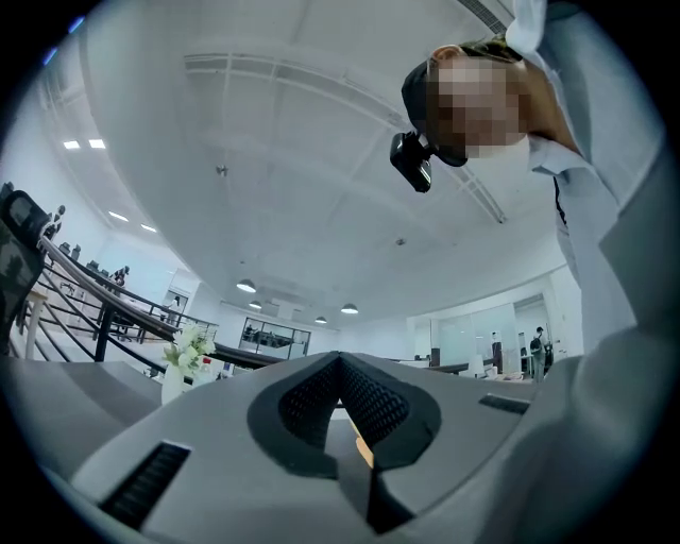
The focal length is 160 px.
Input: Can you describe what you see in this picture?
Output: A fisheye view past a grey gripper with black textured fingers shows a person in a cap and pale clothing leaning over it in a bright, white-ceilinged indoor space with railings, hanging lamps and a vase of flowers.
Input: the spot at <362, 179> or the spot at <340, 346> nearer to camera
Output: spot at <362, 179>
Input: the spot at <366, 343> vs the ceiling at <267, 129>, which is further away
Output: spot at <366, 343>
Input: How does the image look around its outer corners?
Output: Black, from the fisheye lens.
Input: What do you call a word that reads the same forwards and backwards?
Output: It is called a palindrome.
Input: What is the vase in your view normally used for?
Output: It is normally used for holding and displaying flowers.
